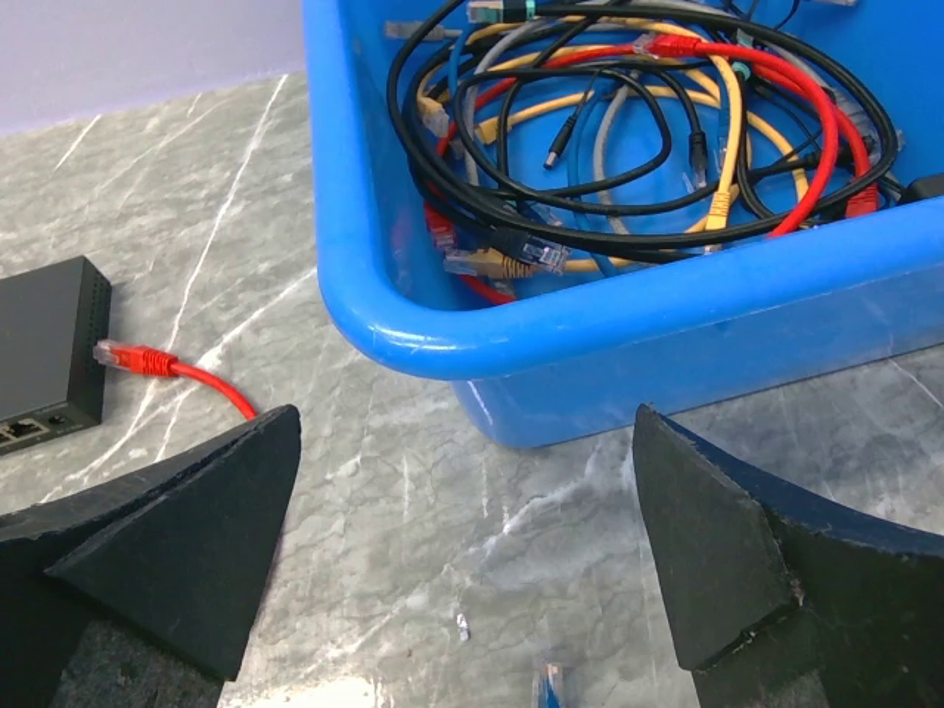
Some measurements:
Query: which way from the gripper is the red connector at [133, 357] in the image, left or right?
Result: left
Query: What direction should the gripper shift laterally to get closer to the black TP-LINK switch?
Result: left
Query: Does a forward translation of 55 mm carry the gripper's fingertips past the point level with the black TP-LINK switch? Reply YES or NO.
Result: NO
